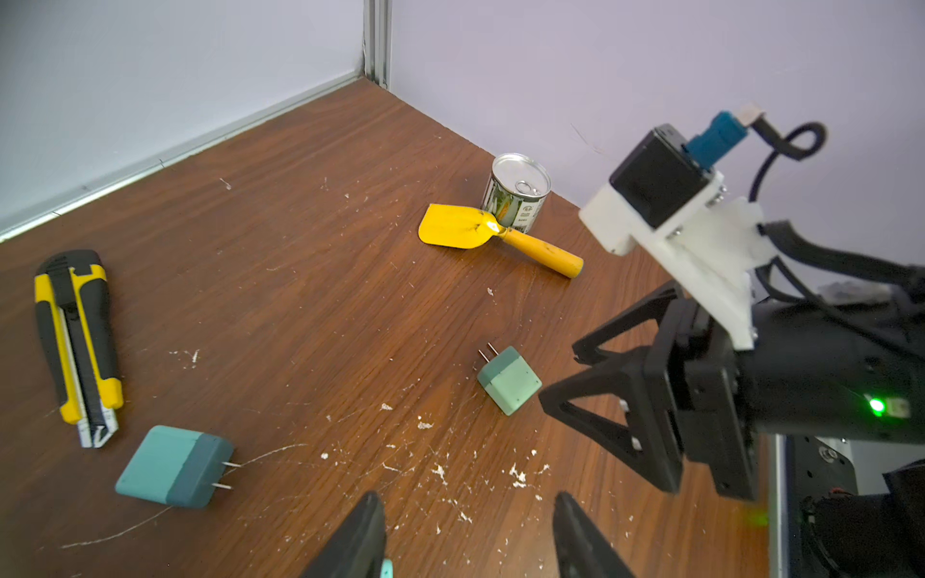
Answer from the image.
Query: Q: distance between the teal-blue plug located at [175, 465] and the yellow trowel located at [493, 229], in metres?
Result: 0.334 m
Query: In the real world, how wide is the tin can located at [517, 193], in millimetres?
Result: 69 mm
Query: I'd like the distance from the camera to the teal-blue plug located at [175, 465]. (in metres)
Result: 0.206 m
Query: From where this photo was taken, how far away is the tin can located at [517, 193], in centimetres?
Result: 36.8 cm
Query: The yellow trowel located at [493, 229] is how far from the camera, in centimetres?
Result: 38.0 cm
